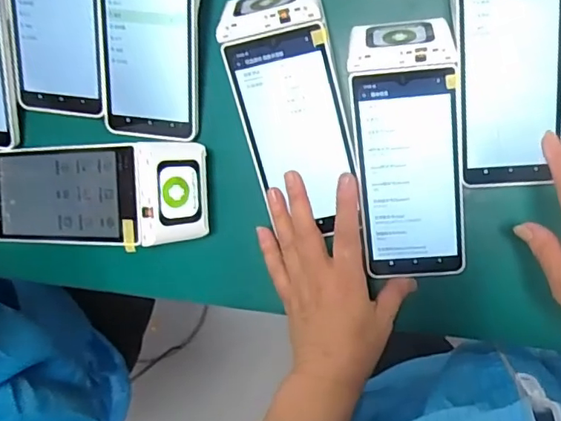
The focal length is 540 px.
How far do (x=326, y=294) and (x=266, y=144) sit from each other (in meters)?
0.126

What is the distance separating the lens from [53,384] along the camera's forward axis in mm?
465

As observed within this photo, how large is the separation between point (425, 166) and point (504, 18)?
0.404 ft

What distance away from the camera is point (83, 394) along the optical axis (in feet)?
1.636

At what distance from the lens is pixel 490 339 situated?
459mm

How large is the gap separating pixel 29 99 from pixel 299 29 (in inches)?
9.41

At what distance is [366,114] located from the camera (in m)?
0.397

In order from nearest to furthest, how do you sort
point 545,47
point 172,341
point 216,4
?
point 545,47 < point 216,4 < point 172,341

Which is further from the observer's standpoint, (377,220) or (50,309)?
(50,309)

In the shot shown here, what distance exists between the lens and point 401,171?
1.349ft

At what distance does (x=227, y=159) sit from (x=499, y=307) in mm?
266

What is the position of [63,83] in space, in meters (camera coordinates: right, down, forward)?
(-0.178, -0.106, 0.466)

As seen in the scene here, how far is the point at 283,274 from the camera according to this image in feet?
1.408

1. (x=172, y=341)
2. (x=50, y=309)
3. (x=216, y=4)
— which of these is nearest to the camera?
(x=216, y=4)

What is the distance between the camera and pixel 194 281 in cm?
49.8

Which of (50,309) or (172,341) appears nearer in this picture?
(50,309)

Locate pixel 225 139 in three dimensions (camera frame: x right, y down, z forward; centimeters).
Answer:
(-4.7, -6.2, 47.6)

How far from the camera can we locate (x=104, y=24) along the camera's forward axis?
43.1 cm

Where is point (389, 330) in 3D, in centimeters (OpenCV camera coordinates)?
(8.3, 9.1, 41.3)

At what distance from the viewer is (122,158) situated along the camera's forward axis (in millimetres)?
426

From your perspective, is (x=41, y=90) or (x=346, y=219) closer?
(x=346, y=219)

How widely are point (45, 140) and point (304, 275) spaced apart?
254 mm

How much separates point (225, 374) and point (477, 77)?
111.1 cm
